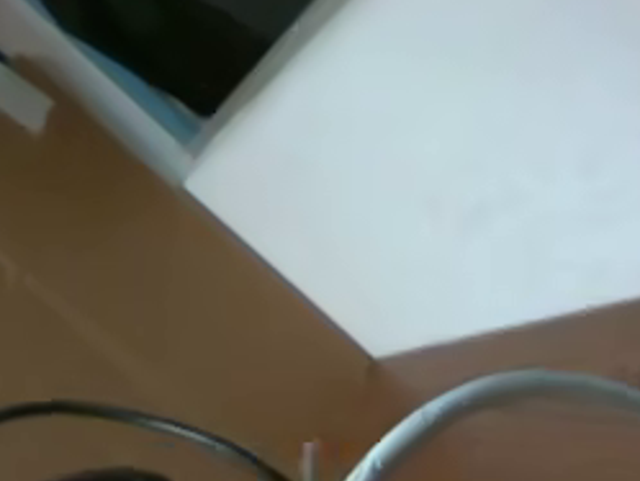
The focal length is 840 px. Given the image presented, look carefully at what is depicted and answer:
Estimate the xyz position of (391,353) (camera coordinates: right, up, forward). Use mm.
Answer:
(94, -149, 1094)

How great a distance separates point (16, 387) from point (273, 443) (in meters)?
0.320

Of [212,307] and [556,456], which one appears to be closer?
[556,456]

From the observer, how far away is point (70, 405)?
95.0cm

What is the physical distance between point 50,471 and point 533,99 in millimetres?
657

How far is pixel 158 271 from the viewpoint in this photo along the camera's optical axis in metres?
1.035

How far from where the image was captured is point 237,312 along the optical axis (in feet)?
3.502

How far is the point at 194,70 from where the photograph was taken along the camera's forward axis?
3.345 ft

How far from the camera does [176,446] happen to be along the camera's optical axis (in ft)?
3.244

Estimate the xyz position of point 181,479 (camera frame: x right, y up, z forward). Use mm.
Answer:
(-167, -288, 984)

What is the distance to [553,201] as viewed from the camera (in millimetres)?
710

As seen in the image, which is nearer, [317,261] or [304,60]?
[304,60]

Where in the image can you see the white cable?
(633, 405)

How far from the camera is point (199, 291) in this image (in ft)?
3.453

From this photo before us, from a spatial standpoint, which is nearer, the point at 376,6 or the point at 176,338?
the point at 376,6

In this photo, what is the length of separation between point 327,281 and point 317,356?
0.112 m

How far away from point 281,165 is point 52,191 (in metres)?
0.297

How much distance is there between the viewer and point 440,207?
80.7 centimetres
